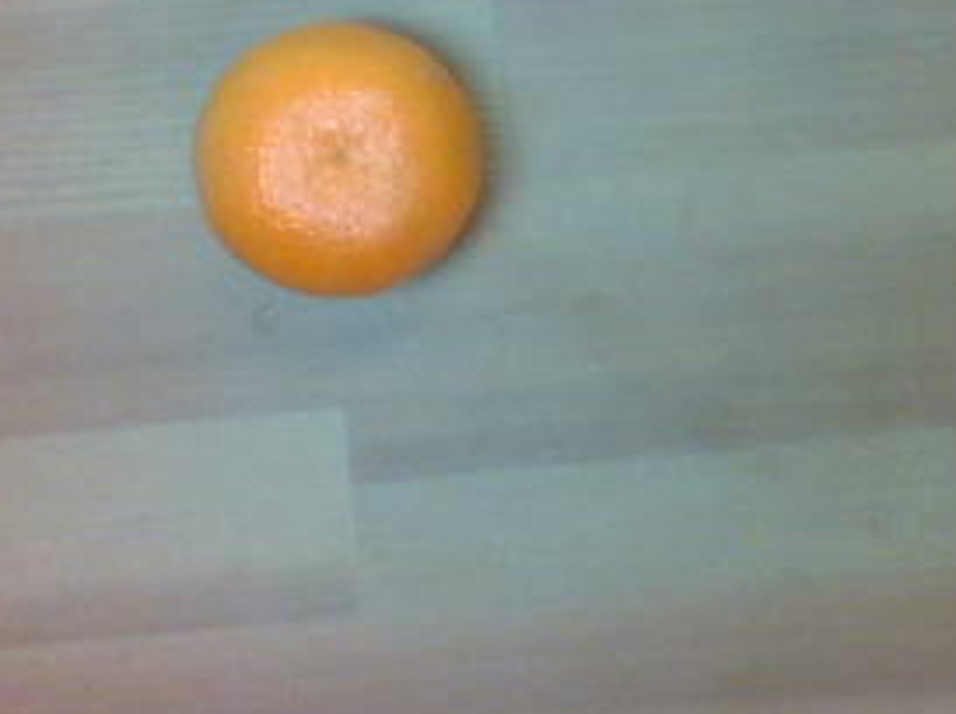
**Question:** Determine whether the tangerine at (341,159) is narrower than 8 centimetres. Answer yes or no.
**Answer:** yes

**Question:** Along the viewing direction, how far away is the tangerine at (341,159), in cm?
**Answer:** 39.8 centimetres

